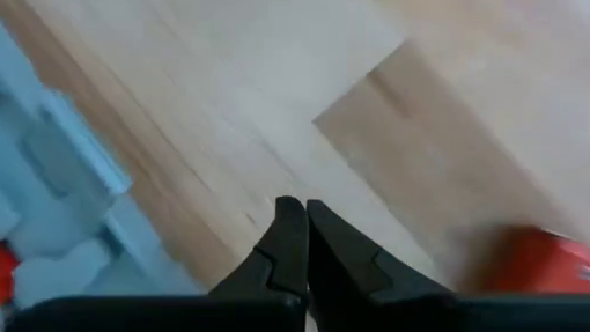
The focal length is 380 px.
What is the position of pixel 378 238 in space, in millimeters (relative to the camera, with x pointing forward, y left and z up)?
(143, -31, -27)

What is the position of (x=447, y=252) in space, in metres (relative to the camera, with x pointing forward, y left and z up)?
(0.140, -0.055, -0.031)

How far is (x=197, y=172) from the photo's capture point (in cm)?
15.0

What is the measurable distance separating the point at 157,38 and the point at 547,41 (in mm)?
138

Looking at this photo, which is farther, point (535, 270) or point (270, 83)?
point (270, 83)

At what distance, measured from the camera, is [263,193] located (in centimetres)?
14.7

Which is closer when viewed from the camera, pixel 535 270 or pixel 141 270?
pixel 535 270

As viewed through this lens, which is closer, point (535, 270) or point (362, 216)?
point (535, 270)

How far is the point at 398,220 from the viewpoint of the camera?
0.141 metres

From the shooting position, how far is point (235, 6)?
138mm

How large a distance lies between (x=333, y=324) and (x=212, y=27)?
114mm

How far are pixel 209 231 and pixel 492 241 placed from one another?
106 millimetres

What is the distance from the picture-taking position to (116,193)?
0.133 m

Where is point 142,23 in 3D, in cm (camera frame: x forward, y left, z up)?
(14.4, 6.1, 5.7)

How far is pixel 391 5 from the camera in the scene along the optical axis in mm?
131

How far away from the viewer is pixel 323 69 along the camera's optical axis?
0.137m

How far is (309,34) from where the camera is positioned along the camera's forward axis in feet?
0.446

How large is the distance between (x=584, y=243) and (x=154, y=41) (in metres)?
0.172

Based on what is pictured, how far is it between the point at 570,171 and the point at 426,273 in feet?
0.194

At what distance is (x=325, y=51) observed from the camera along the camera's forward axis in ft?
0.446

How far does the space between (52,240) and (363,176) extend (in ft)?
0.419
